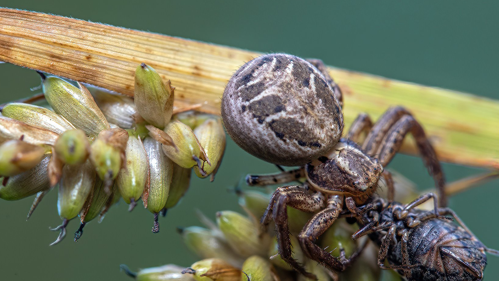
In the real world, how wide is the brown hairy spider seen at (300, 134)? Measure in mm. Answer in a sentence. Measured across, the brown hairy spider seen at (300, 134) comes to 8 millimetres.
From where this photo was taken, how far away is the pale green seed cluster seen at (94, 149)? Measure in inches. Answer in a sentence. From where the picture was taken, the pale green seed cluster seen at (94, 149) is about 0.9 inches away.
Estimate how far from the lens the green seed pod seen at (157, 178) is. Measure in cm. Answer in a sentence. The green seed pod seen at (157, 178) is at a depth of 2.5 centimetres.
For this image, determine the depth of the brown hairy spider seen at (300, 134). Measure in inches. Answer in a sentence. Measured from the camera, the brown hairy spider seen at (300, 134) is 1.1 inches away.
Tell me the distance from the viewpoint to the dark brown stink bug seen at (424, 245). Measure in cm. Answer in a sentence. Along the camera's viewing axis, the dark brown stink bug seen at (424, 245) is 2.8 centimetres out.
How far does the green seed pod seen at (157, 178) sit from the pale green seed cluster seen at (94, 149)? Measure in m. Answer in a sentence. Between the pale green seed cluster seen at (94, 149) and the green seed pod seen at (157, 178), the distance is 0.003 metres.
